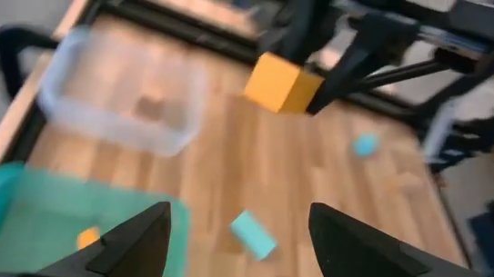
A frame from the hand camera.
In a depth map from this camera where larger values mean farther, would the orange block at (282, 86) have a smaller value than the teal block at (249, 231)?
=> yes
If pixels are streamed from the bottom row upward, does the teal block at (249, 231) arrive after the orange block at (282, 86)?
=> no
